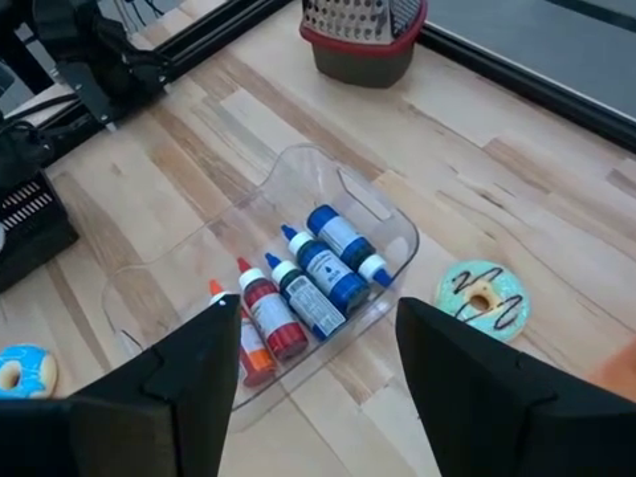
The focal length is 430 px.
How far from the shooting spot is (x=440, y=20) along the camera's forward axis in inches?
86.97

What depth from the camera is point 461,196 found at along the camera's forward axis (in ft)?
1.65

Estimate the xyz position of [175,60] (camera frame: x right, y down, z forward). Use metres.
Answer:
(-0.234, -0.293, 0.684)

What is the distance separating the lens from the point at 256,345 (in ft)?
1.34

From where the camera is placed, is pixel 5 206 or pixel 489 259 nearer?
pixel 489 259

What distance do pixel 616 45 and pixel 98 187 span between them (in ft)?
7.43

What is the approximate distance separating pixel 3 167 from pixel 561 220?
0.58 m

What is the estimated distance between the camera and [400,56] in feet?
1.87

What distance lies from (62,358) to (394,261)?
1.267 feet

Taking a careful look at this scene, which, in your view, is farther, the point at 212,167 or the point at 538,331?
the point at 212,167

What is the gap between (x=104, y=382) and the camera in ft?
0.20

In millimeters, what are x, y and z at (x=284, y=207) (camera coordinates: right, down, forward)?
(-43, -38, 525)

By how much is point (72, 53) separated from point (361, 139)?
1.355ft

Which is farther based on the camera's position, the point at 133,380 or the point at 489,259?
the point at 489,259

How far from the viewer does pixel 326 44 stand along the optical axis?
561 millimetres

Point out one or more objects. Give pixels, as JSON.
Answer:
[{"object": "clear bin", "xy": [321, 252]}]

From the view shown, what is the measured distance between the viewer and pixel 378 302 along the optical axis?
448mm

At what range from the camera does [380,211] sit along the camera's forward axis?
0.40 metres
